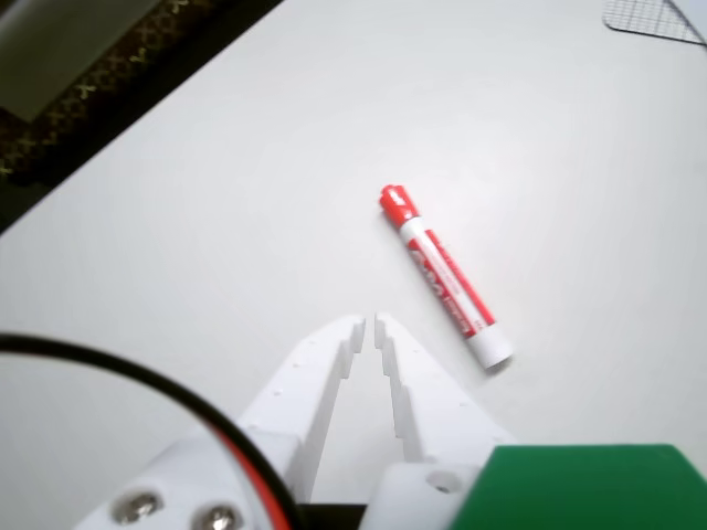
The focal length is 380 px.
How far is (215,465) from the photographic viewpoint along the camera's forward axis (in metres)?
0.070

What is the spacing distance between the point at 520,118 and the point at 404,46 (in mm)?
102

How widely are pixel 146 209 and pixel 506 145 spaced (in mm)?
271

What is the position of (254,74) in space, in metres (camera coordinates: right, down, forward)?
(-0.079, -0.159, 0.312)

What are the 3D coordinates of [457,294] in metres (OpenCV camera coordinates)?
(0.060, 0.014, 0.215)

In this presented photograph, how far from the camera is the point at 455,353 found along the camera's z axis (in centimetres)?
22.0

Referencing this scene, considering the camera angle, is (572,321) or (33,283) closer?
(572,321)

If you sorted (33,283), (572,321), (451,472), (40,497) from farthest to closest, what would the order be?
1. (33,283)
2. (40,497)
3. (572,321)
4. (451,472)

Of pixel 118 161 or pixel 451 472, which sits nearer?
pixel 451 472

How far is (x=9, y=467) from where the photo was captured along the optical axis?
0.278 meters

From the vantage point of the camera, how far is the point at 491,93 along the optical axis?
259 millimetres

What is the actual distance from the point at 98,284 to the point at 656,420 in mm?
371

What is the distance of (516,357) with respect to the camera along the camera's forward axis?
0.694 ft

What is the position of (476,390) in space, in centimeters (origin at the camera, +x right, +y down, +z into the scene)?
(6.9, 6.7, 21.3)

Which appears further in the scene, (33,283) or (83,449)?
(33,283)

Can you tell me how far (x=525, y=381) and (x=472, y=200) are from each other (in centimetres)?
11.2

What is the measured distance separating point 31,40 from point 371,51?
21.31 inches

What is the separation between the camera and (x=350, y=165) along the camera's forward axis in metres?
0.269

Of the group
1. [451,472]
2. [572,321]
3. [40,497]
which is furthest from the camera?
[40,497]

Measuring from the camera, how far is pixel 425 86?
0.272 m

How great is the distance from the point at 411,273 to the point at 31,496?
0.312 m

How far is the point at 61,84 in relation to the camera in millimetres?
586

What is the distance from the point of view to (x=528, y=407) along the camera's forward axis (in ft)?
0.670
